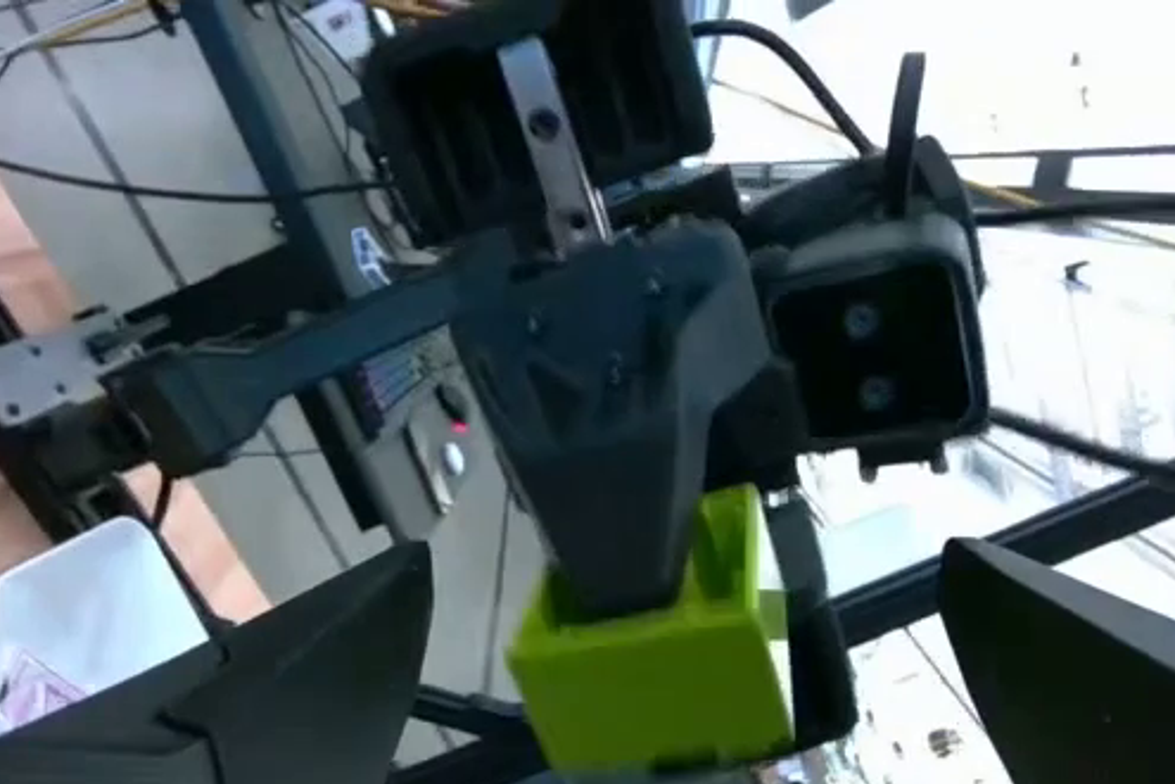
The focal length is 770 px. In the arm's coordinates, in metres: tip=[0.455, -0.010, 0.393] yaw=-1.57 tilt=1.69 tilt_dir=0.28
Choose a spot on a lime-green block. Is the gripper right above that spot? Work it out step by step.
Lime-green block: at (656, 687)
Going straight down, the gripper lands at: (694, 569)
Gap right in the image: about 0.009 m, after correcting for the viewing angle (in raw pixels, the point is left of the landing spot)
Gap up in the image: about -0.013 m
Image right, in the arm's axes = (cos(yaw), sin(yaw)) = (cos(-1.57), sin(-1.57)) = (0.001, -1.000)
Image up, in the arm's axes = (-sin(yaw), cos(yaw)) = (1.000, 0.001)
Move = gap right * image right + gap up * image up = 0.009 * (0.001, -1.000) + (-0.013) * (1.000, 0.001) = (-0.013, -0.009) m
New position = tip + move = (0.455, -0.010) + (-0.013, -0.009) = (0.442, -0.019) m
Length of the move = sqrt((-0.013)^2 + (-0.009)^2) = 0.016 m
Lined up (within 0.02 m)? 0.016 < 0.02, so yes
